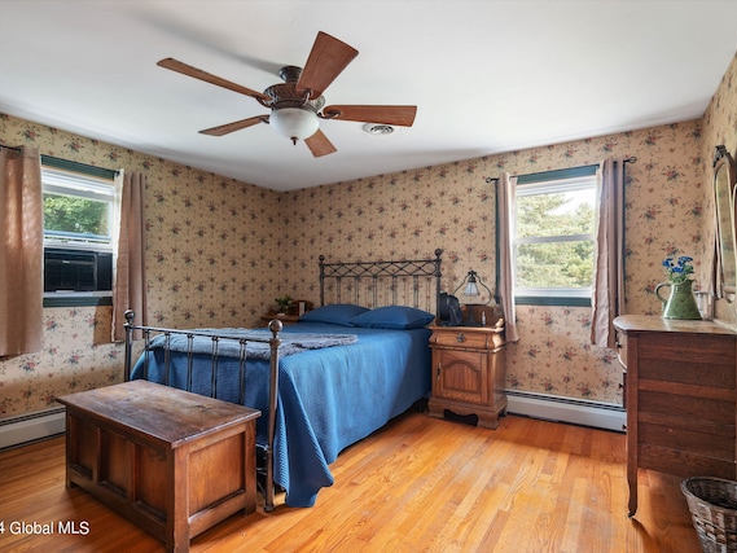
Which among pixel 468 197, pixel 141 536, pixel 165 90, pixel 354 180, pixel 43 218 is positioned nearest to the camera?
pixel 141 536

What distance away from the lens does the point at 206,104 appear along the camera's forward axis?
2.61m

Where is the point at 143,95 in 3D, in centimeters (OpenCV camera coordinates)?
(-141, -114, 251)

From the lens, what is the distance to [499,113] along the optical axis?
2768mm

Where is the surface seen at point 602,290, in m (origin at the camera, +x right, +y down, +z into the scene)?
(1.79, 0.11, 3.02)

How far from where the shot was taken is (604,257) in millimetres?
3020

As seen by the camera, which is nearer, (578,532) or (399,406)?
(578,532)

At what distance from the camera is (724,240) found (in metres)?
2.02

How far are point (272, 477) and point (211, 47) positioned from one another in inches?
86.1

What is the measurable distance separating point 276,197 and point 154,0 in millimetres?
3351

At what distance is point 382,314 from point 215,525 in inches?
87.5

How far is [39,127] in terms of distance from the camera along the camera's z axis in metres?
2.97

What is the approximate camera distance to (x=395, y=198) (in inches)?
165

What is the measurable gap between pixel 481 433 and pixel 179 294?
298 centimetres

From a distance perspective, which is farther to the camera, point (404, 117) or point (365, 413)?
point (365, 413)

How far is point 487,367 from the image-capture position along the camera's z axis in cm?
315

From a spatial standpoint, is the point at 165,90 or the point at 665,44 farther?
the point at 165,90

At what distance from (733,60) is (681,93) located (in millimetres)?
427

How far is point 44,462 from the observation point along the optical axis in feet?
8.37

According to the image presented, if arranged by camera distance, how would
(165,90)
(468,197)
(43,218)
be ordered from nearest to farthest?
(165,90)
(43,218)
(468,197)

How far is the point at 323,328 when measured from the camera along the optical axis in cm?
377

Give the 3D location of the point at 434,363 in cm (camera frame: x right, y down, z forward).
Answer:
(57, 75, 341)

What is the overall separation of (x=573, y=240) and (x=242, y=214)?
134 inches
